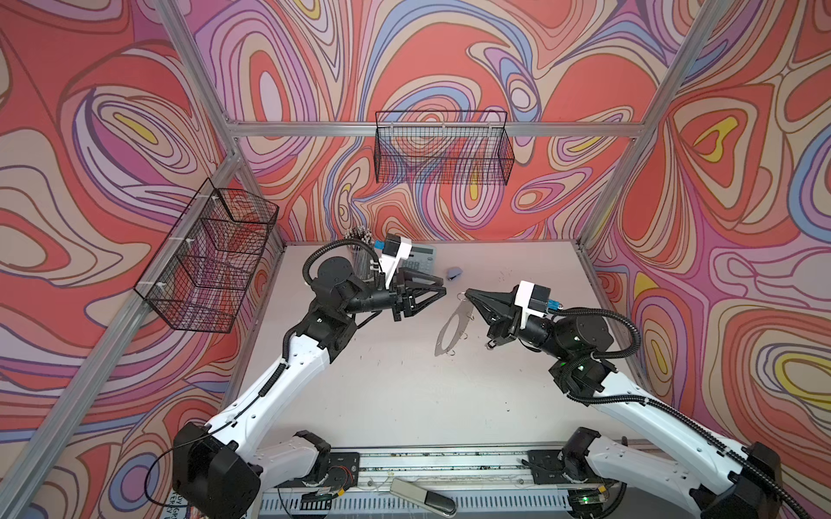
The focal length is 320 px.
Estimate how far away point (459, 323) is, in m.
0.651
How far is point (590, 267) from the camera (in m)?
1.241
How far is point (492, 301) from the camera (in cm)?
55.1
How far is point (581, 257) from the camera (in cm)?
123.7
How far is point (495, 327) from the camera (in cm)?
57.6
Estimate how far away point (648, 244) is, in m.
0.927
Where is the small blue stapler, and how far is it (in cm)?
(457, 271), 113.7 cm
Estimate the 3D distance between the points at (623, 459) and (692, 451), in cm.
18.7
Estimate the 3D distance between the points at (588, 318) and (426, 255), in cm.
72.6
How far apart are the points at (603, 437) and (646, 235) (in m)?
0.607
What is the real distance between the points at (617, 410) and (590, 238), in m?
0.904
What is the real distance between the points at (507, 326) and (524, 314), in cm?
6.2
